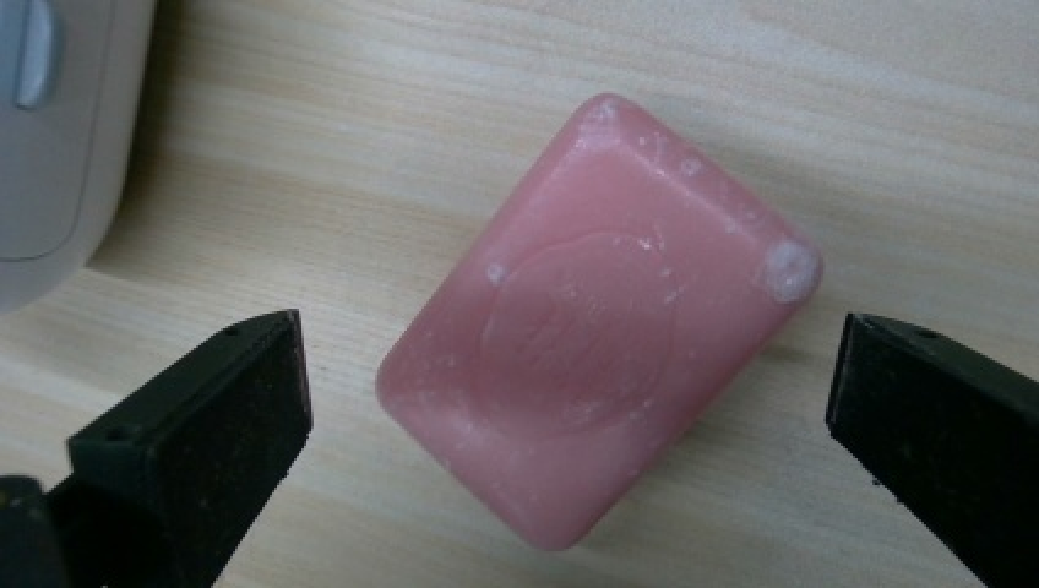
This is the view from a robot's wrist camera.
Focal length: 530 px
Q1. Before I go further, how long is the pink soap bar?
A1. 76 mm

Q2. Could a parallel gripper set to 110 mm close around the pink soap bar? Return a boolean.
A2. true

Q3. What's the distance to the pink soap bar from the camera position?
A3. 95 mm

